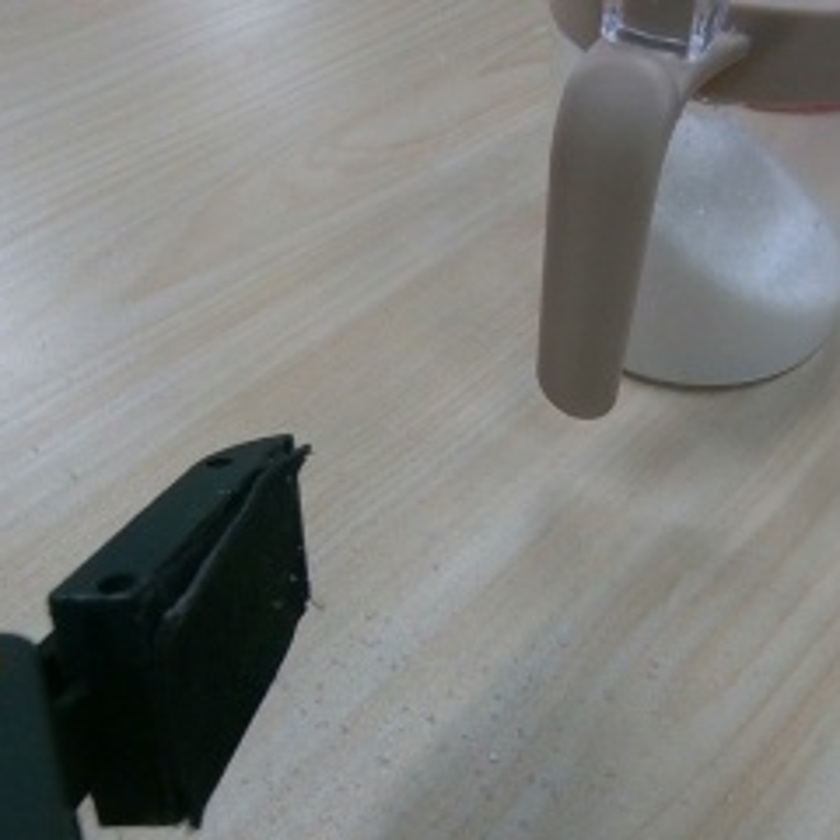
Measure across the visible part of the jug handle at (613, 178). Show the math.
Real span ≈ 6.1 cm
Endpoints: (540, 376), (660, 55)
Span in pixels = √((660 - 540)² + (376 - 55)²) = 343 px
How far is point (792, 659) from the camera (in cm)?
14.5
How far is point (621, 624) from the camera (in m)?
0.15
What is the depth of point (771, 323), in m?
0.17
